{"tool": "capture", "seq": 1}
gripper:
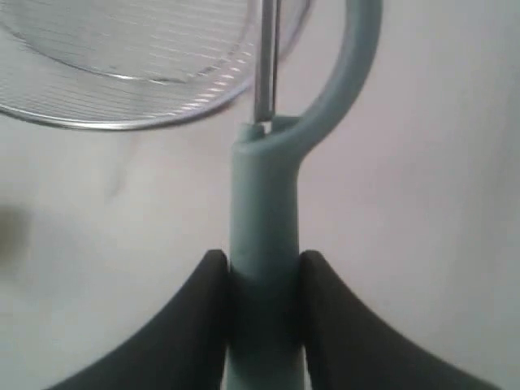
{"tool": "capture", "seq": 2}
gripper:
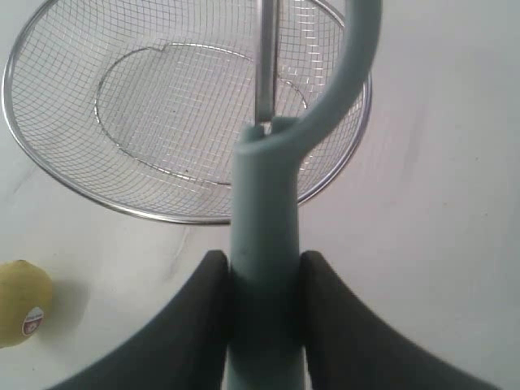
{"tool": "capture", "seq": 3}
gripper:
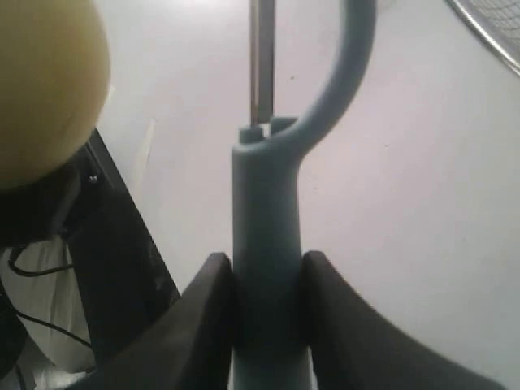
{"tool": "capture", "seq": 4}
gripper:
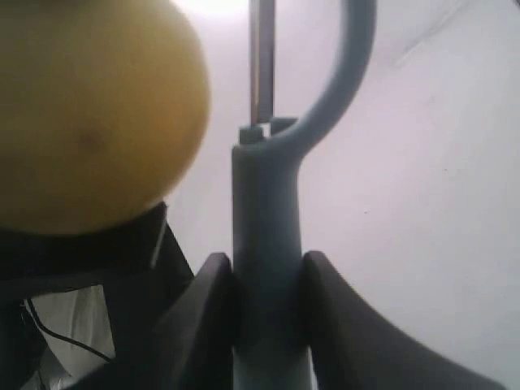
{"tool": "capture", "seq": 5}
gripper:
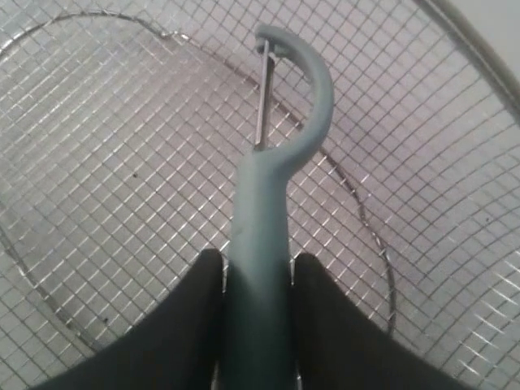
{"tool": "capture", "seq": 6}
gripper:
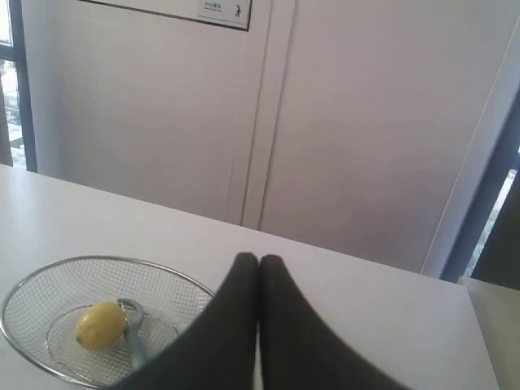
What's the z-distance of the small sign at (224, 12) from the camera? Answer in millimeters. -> 1016
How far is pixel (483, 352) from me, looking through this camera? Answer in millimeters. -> 625
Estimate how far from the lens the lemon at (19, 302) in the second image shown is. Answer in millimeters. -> 303
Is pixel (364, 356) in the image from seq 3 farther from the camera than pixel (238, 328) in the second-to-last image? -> Nope.
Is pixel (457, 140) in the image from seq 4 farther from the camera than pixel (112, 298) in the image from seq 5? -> Yep.
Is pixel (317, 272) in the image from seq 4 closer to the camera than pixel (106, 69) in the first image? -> Yep.
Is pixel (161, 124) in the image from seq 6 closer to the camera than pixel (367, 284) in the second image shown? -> Nope.
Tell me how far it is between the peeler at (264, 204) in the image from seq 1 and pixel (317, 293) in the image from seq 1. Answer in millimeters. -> 27
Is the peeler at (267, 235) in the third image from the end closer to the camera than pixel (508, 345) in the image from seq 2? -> Yep.
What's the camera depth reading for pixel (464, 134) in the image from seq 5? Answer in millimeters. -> 187
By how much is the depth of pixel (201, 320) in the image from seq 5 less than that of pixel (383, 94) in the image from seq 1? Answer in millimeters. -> 171
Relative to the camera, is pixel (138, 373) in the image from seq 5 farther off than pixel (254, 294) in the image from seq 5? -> Nope.
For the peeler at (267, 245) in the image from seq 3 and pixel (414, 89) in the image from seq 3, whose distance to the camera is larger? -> pixel (414, 89) in the image from seq 3
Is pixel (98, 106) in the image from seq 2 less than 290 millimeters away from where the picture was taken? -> Nope.
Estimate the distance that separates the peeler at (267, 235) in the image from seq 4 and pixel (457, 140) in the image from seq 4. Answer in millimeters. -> 164
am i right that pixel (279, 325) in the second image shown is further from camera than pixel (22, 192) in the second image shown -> Nope.
